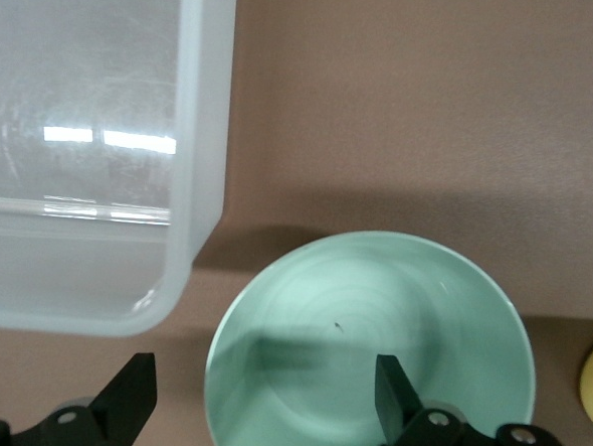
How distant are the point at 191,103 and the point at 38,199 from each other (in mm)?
135

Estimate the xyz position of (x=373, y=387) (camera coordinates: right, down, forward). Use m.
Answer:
(0.036, 0.077, 0.182)

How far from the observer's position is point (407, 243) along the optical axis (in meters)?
0.151

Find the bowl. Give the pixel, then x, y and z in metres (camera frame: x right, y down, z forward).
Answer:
(367, 349), at (0.033, 0.059, 0.180)

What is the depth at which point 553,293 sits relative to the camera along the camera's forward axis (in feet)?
0.597

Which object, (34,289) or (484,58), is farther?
(484,58)

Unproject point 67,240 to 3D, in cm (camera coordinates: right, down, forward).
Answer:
(-9.4, 0.7, 15.8)

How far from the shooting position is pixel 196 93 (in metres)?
0.079

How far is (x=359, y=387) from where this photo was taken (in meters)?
0.181

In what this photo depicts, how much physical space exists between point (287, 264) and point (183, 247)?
85 millimetres

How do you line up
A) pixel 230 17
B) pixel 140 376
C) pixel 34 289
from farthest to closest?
pixel 230 17 > pixel 140 376 > pixel 34 289

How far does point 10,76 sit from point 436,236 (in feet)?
0.662

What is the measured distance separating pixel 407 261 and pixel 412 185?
0.035 m

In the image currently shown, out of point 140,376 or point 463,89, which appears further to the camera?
point 463,89

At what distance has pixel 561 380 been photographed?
186 millimetres

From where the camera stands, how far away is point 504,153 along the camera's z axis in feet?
0.576

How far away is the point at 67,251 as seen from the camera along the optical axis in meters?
0.143

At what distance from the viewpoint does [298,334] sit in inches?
7.05
